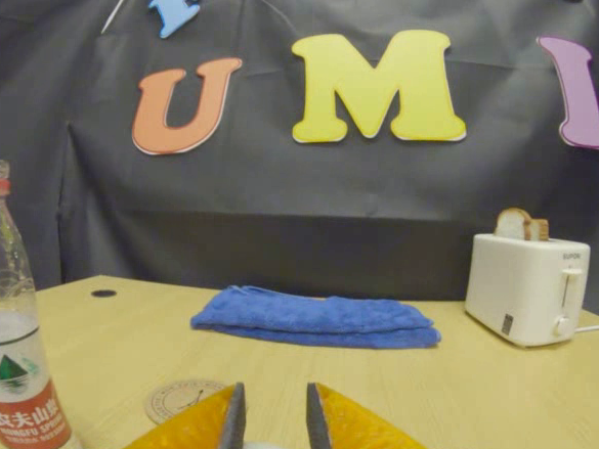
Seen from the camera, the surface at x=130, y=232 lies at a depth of 74.7 cm.
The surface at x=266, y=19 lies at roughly 69.6 cm from the camera.
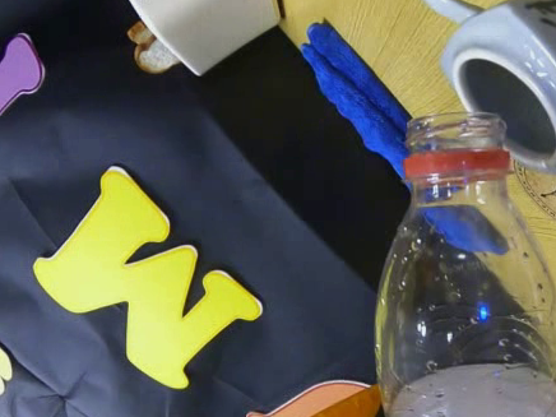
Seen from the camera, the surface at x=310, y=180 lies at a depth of 60.2 cm.
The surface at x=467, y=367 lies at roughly 8.3 cm from the camera.
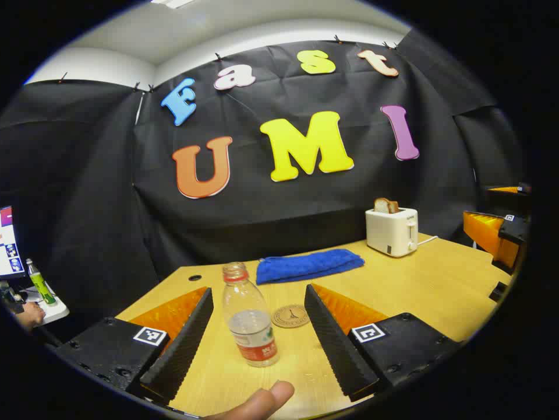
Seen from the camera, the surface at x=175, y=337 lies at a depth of 6.2 cm.
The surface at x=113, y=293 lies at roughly 46.4 cm from the camera.
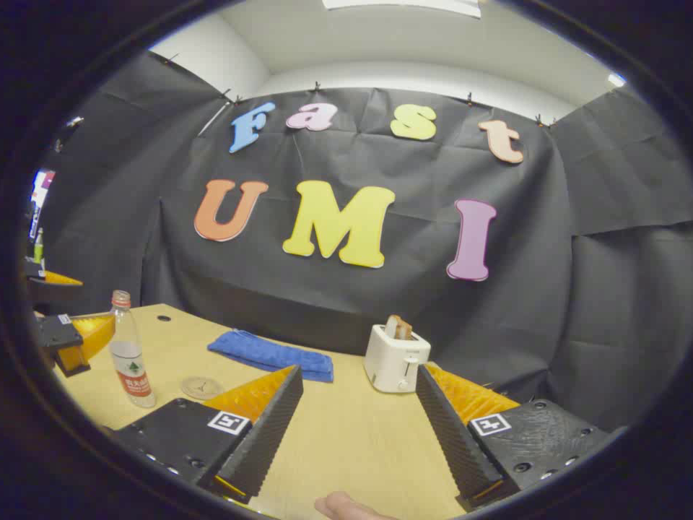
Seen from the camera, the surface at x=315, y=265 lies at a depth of 76.6 cm.
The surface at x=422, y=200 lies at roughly 73.3 cm from the camera.
